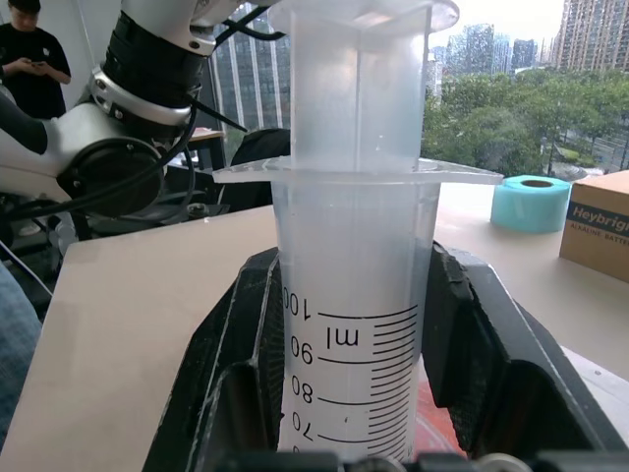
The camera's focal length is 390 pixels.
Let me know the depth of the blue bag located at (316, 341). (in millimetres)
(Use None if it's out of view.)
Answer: None
